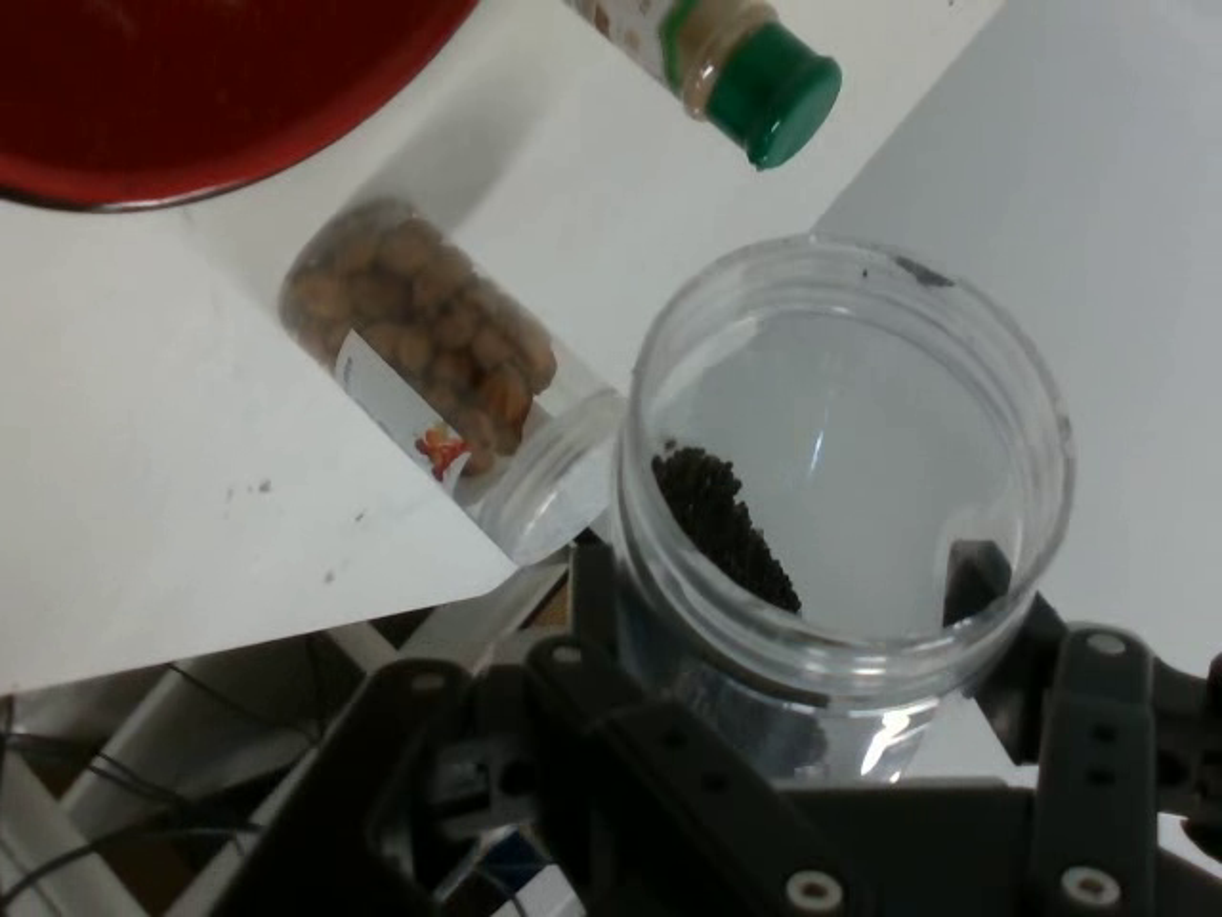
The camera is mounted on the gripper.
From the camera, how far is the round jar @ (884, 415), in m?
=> 0.191 m.
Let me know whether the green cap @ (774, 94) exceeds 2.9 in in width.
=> No.
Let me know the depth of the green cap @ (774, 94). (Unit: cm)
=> 32.4 cm.
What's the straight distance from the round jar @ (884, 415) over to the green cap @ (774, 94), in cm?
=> 16.3 cm.
